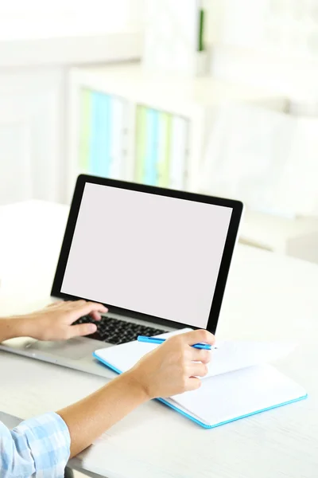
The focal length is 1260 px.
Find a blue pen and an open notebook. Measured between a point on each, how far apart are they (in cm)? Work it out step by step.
Blue pen: pixel (163, 340), depth ≈ 168.9 cm
Open notebook: pixel (222, 380), depth ≈ 166.0 cm
Gap in the image plane ≈ 9.3 cm
Depth gap = 168.9 − 166.0 = 2.9 cm
Distance = √(gap in the image plane² + depth gap²) = √(9.3² + 2.9²) = 9.7 cm
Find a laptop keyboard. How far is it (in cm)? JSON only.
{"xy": [118, 330], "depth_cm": 179.6}
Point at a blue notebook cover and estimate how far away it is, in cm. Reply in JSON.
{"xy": [198, 421], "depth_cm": 156.4}
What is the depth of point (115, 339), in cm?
176.6
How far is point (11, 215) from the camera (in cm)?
236.8
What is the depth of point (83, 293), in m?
1.872
